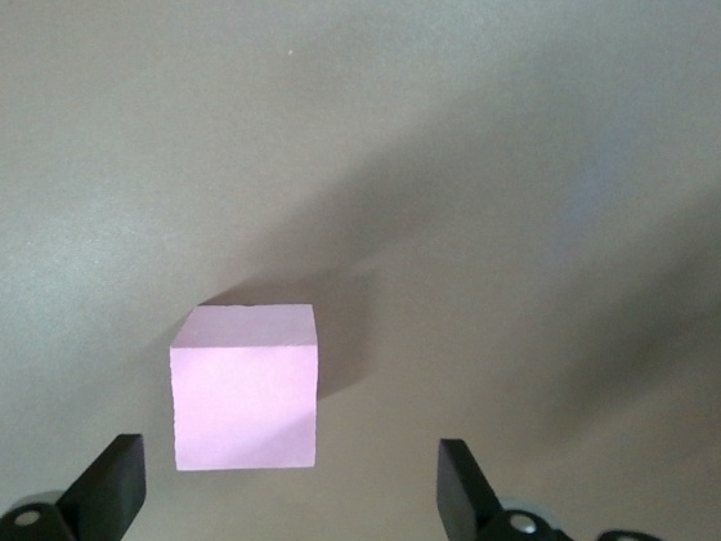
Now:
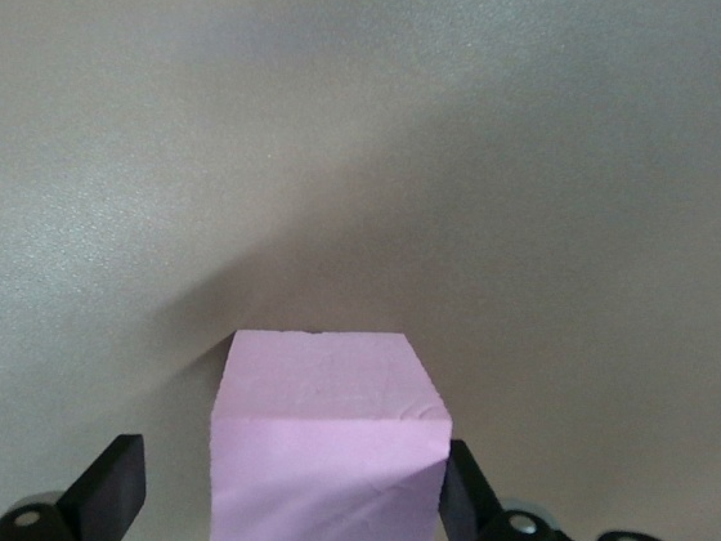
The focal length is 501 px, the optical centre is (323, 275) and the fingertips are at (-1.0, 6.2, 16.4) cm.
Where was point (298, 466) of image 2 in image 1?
[224, 377]
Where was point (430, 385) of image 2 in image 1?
[313, 329]
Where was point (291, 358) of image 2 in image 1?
[228, 319]
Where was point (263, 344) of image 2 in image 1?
[212, 312]
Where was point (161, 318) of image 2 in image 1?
[144, 300]
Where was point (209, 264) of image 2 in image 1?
[175, 262]
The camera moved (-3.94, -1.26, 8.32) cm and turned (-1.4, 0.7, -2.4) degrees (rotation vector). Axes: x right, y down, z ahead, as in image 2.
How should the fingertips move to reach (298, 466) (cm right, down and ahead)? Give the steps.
Match in image 1: (224, 377)
Lens distortion: small
Without the rotation = (224, 377) rotated by (1.4, -0.7, 2.4) degrees = (214, 360)
Disparity in y = 360 - 466 = -106 px
Pixels from centre = 360 - 275 = 85 px
Depth = (focal length · move down - pixels from centre · move ahead) / disparity = (501 · (-1.26) - 85 · 8.32) / (-106) = (-631.26 - 707.2) / (-106) = -1338.46 / (-106) = 12.6 cm
Right of the camera = (x - centre x) · depth / focal length = (298 - 323) · 12.6 / 501 = -0.6 cm
Down from the camera = (y - centre y) · depth / focal length = (466 - 275) · 12.6 / 501 = 4.8 cm
Offset = (right, down, depth) - fingertips = (-0.6, 4.8, 12.6) - (-1.0, 6.2, 16.4) = (0.4, -1.4, -3.8) cm
Between the fingers? maybe
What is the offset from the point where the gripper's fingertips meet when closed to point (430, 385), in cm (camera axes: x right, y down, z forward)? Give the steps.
Match in image 1: (313, 329)
Lens distortion: small
Without the rotation = (313, 329) rotated by (1.4, -0.7, 2.4) degrees = (305, 316)
Disparity in x = 305 - 430 = -125 px
Pixels from centre = 305 - 323 = -18 px
Depth = (focal length · move right - pixels from centre · move ahead) / disparity = (501 · (-3.94) - (-18) · 8.32) / (-125) = (-1973.94 - (-149.76)) / (-125) = -1824.18 / (-125) = 14.6 cm
Right of the camera = (x - centre x) · depth / focal length = (430 - 323) · 14.6 / 501 = 3.1 cm
Down from the camera = (y - centre y) · depth / focal length = (385 - 275) · 14.6 / 501 = 3.2 cm
Offset = (right, down, depth) - fingertips = (3.1, 3.2, 14.6) - (-1.0, 6.2, 16.4) = (4.1, -3.0, -1.8) cm
Between the fingers? no
